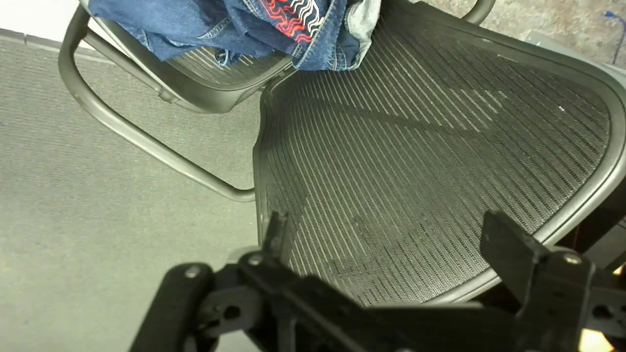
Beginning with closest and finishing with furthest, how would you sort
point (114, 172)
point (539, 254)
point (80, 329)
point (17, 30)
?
point (539, 254), point (17, 30), point (114, 172), point (80, 329)

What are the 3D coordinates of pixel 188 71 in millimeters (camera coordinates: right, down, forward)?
(-255, -213, 726)

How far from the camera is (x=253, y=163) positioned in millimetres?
666

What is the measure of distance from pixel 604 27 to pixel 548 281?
1.553 metres

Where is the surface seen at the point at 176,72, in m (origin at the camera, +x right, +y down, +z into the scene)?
(-0.272, -0.207, 0.712)

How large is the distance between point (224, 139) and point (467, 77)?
1.050m

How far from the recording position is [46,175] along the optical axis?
1.369m

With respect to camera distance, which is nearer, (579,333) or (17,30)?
(579,333)

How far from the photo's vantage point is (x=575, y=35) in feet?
4.024

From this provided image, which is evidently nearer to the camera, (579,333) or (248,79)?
(579,333)

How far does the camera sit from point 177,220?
1594mm

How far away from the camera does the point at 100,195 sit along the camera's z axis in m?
1.460

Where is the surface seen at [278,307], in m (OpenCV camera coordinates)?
(-0.009, 0.035, 0.095)

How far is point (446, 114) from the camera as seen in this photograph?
48.4 centimetres

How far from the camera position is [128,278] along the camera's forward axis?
1.794m

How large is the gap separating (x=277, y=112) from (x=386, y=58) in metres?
0.253

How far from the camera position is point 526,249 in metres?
0.126

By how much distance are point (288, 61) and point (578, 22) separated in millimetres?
1075

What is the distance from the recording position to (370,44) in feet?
1.880

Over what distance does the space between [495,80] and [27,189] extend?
1.656 metres

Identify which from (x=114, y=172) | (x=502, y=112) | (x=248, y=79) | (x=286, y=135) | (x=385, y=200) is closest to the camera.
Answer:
(x=502, y=112)

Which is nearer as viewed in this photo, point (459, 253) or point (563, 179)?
point (563, 179)
